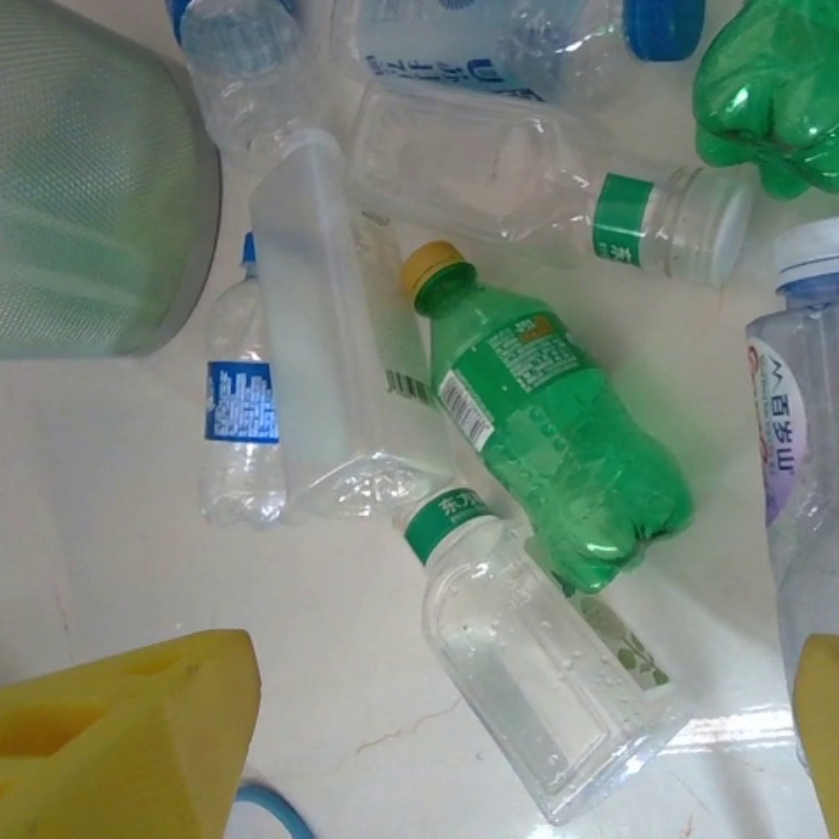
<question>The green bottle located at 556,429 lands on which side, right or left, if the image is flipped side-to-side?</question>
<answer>left</answer>
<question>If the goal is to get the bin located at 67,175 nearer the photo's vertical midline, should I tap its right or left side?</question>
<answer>left</answer>
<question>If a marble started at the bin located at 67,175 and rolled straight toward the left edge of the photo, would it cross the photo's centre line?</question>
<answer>no</answer>
